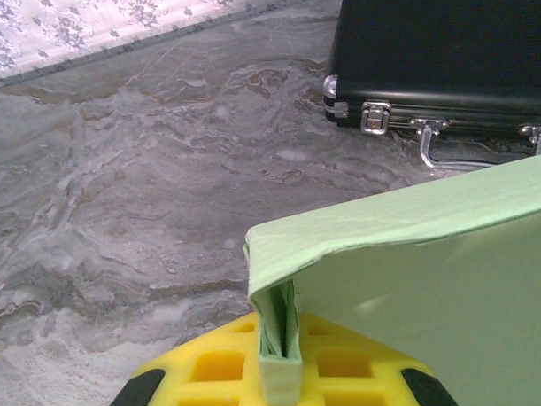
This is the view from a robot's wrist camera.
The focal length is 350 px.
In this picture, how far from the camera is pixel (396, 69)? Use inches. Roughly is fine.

approximately 12 inches

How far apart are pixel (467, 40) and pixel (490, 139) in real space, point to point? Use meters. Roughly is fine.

approximately 0.10 meters

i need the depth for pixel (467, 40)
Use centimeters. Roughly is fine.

approximately 32 centimeters

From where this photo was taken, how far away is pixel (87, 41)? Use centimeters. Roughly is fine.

approximately 52 centimeters

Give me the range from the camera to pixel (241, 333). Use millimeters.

approximately 78 millimeters

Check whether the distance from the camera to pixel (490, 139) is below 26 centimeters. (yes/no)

no

